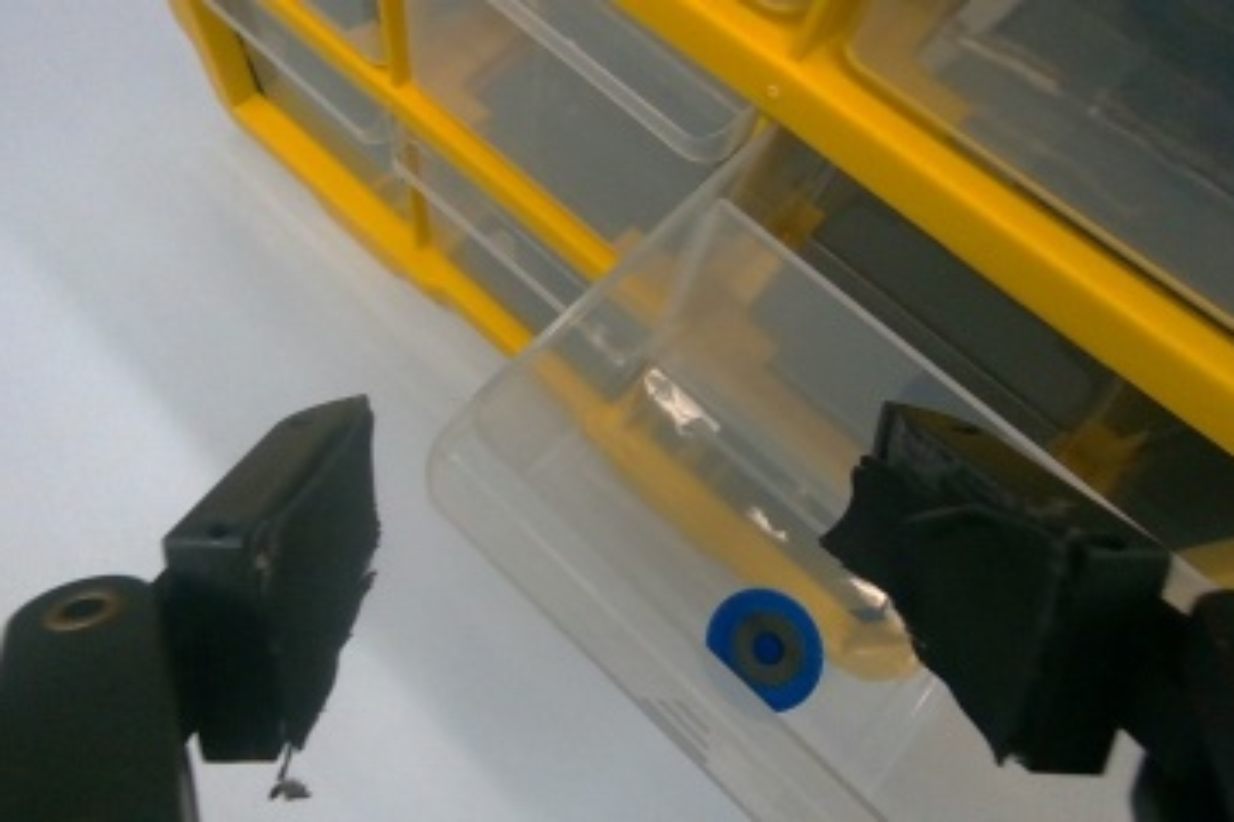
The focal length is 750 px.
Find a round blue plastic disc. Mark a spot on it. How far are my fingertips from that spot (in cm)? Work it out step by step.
Where the fingertips would meet: at (602, 453), depth: about 11.2 cm
Round blue plastic disc: at (766, 638), depth: about 18.2 cm
Ahead = object depth - fingertip depth = 18.2 - 11.2 = 7.0 cm
Right of the fingertips: about 4.6 cm
Down from the fingertips: about 5.0 cm
Distance = sqrt(ahead^2 + right^2 + down^2) = sqrt(7.0^2 + 4.6^2 + 5.0^2) = 9.8 cm
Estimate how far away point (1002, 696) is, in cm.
7.4
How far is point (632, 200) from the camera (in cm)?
20.4
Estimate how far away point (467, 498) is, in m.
0.120
